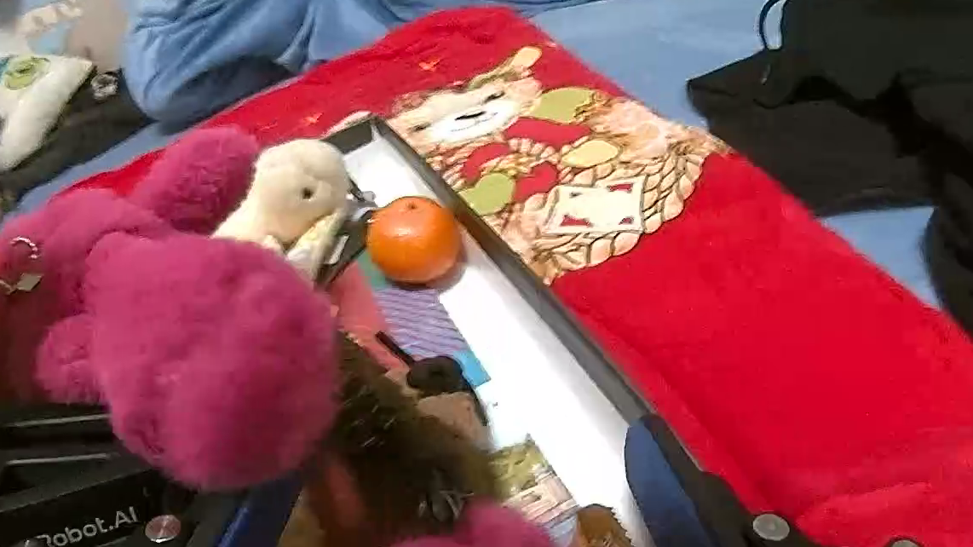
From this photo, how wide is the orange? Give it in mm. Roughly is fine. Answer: ~38 mm.
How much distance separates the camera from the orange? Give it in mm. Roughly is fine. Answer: ~210 mm.
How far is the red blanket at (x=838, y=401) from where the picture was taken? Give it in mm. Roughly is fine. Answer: ~129 mm.
